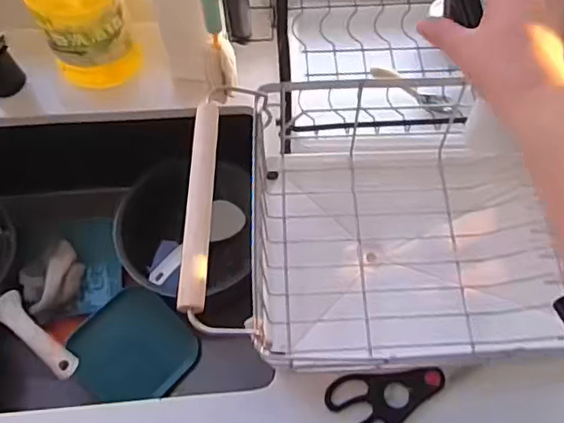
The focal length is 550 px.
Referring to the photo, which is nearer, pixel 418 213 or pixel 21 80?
pixel 418 213

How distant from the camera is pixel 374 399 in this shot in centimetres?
56.3

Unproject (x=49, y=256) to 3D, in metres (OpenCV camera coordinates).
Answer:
(-0.325, 0.065, 0.800)

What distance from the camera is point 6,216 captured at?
825mm

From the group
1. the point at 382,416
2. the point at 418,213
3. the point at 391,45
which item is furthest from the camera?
the point at 391,45

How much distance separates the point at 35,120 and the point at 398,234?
0.485m

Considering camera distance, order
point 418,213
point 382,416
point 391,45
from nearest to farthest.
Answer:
point 382,416
point 418,213
point 391,45

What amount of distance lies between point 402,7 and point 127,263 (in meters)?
0.511

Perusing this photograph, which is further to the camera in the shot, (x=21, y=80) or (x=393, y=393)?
(x=21, y=80)

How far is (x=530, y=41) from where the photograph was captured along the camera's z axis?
366 millimetres

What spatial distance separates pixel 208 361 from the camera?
0.778 metres

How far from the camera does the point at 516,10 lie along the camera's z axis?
0.377 meters

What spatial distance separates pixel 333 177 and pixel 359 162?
0.040 metres

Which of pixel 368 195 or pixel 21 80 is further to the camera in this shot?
pixel 21 80

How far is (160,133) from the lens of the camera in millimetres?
779

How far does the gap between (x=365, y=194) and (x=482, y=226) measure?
139mm

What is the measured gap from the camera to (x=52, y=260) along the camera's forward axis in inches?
31.28

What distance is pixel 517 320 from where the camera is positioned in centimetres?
54.4

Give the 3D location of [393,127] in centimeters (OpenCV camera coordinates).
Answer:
(13.8, -10.1, 66.0)

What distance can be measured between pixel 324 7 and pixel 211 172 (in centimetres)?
38.2

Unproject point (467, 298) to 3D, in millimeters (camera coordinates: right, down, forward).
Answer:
(198, 92, 566)

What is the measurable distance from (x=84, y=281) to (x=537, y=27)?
2.163 feet

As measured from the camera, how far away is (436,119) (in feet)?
2.142
